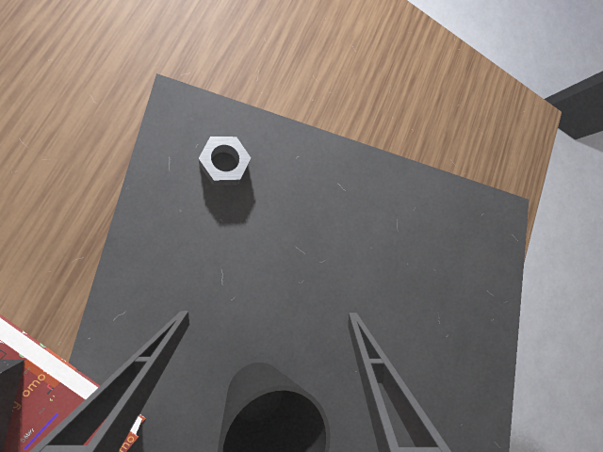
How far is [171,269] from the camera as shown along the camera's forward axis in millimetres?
269

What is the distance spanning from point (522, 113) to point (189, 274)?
1.485 ft

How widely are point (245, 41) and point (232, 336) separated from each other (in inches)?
11.12

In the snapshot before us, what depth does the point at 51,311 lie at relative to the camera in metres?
0.241

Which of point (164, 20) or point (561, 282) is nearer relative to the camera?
point (164, 20)

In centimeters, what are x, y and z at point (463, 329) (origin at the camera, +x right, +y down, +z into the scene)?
(18.0, 11.5, 34.8)

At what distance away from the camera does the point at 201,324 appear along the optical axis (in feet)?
0.888

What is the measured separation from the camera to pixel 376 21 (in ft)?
1.174

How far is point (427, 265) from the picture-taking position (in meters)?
0.343

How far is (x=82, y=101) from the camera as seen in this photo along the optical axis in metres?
0.262

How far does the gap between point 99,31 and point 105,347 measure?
0.268 m

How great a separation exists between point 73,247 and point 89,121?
10.6 centimetres

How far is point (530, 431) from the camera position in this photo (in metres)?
1.210

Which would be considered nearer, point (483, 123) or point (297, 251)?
point (297, 251)

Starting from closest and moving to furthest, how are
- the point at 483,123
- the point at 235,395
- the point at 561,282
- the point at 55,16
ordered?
1. the point at 235,395
2. the point at 55,16
3. the point at 483,123
4. the point at 561,282

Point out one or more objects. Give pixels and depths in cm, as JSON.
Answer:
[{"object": "nut", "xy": [228, 148], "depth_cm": 28.1}, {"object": "cup", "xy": [271, 414], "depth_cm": 27.5}]

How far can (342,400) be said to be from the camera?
30.0 centimetres

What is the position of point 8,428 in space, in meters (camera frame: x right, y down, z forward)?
(-0.191, 0.133, 0.204)
